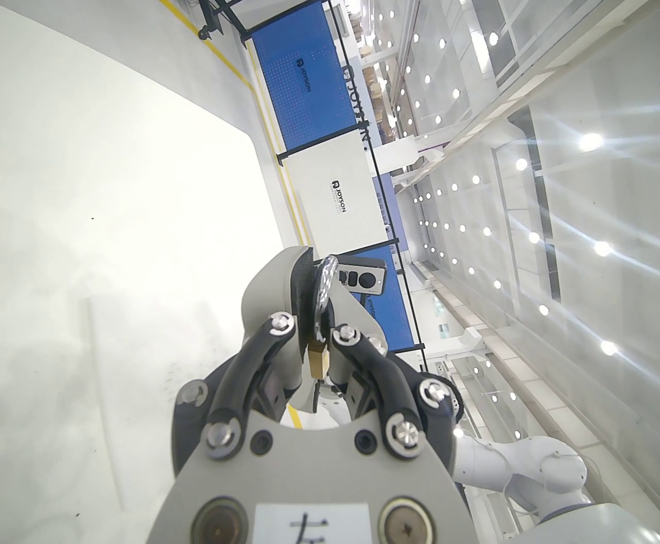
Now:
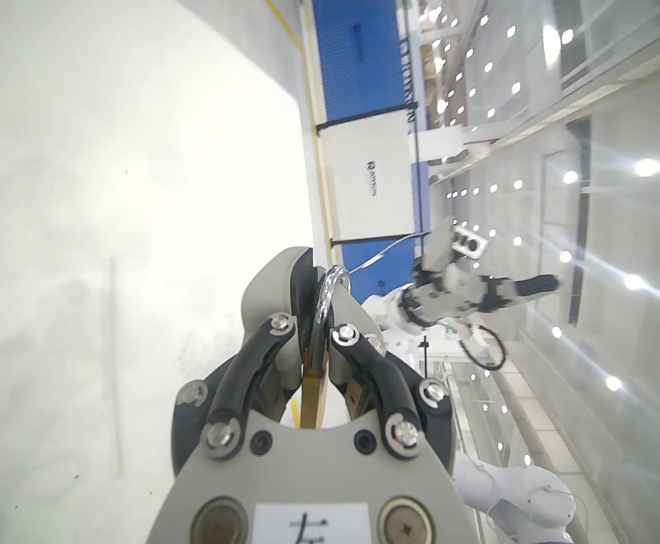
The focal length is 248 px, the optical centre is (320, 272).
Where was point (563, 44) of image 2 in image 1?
[491, 46]
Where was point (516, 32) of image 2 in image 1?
[446, 43]
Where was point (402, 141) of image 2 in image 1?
[360, 158]
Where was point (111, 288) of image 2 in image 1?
[89, 327]
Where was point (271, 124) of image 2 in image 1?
[228, 160]
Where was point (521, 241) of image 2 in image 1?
[490, 231]
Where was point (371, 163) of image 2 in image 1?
[335, 182]
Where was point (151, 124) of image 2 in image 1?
[112, 174]
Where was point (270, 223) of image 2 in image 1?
[241, 250]
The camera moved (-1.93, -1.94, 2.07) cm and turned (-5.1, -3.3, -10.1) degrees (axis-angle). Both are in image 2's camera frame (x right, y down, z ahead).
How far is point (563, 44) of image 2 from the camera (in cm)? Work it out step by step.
In image 1: (491, 46)
Lens distortion: too large to triangulate
Depth ≈ 346.0 cm
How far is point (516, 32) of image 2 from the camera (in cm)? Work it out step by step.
In image 1: (446, 43)
Lens distortion: too large to triangulate
Depth ≈ 420.4 cm
